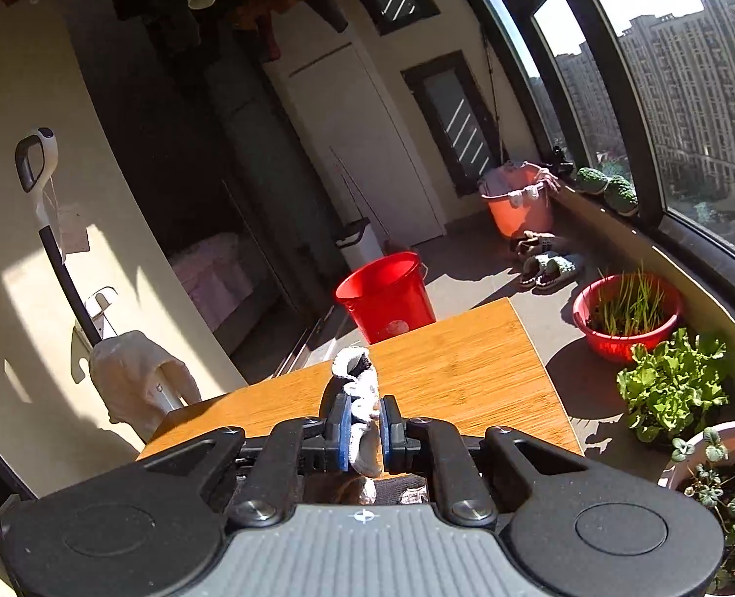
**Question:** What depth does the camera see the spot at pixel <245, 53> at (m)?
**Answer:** 2.09

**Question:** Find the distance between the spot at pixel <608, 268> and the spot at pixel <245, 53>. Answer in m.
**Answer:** 2.57

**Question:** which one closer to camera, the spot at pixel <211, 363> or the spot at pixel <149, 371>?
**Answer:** spot at pixel <149, 371>

